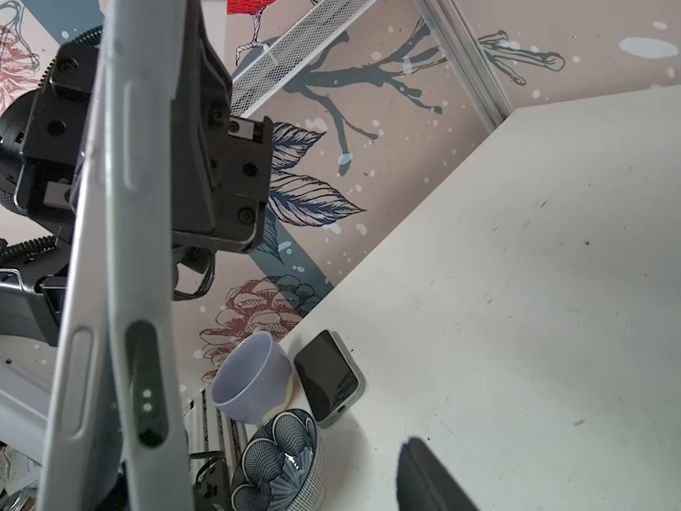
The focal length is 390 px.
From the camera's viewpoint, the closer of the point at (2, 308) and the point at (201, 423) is the point at (2, 308).
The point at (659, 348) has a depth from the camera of 13.4 in.
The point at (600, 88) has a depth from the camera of 25.4 in.
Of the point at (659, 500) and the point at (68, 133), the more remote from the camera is the point at (659, 500).
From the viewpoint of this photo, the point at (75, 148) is 5.7 in away.
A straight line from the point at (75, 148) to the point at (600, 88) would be 28.7 in long.
